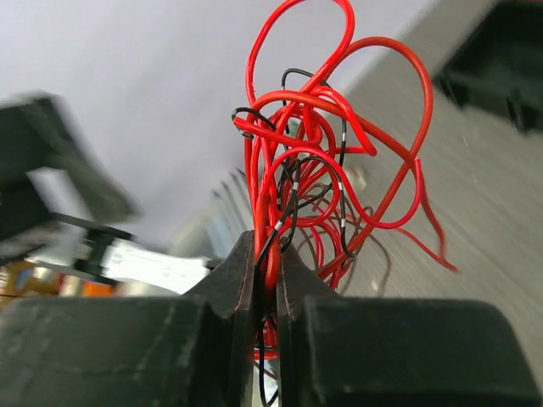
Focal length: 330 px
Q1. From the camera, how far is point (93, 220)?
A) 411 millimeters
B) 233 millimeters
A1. B) 233 millimeters

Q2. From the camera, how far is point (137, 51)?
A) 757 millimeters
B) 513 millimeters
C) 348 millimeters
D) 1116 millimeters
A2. B) 513 millimeters

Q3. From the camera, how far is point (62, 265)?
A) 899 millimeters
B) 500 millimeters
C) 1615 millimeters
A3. B) 500 millimeters

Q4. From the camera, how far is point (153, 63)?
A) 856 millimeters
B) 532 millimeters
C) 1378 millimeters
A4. B) 532 millimeters

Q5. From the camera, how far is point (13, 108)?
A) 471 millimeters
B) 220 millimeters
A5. B) 220 millimeters

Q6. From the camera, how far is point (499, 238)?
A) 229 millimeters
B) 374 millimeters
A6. B) 374 millimeters

